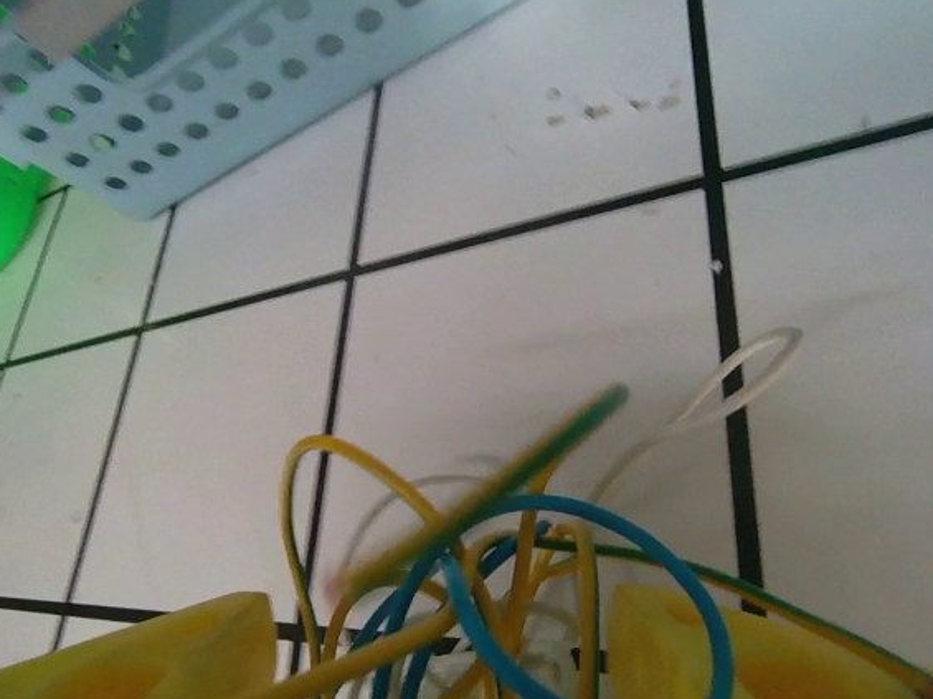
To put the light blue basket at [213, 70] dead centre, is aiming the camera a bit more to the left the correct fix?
yes
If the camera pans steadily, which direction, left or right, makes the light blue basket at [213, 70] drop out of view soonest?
right
